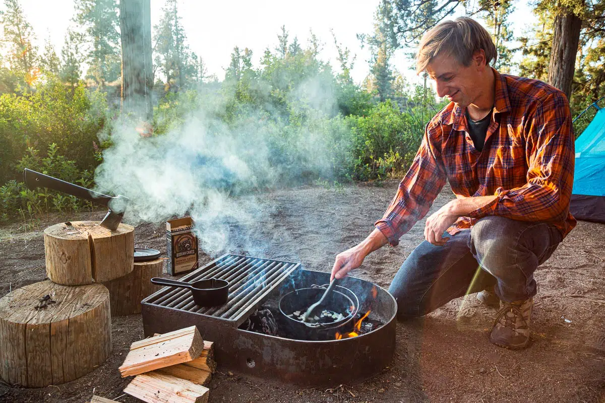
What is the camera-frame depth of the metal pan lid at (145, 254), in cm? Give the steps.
Opposite edges: (133, 255), (160, 255)
True span across the view: about 20.7 cm
Span in pixels = 160 - 133 = 27 px
Focal length: about 380 px
Depth = focal length * true span / span in pixels = 380 * 20.7 / 27 = 291.3 cm
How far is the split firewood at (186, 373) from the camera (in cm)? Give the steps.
Opposite edges: (160, 369), (209, 382)
True span across the view: about 25.6 cm
Span in pixels = sqrt((209 - 160)^2 + (382 - 369)^2) = 51 px
Depth = focal length * true span / span in pixels = 380 * 25.6 / 51 = 190.7 cm
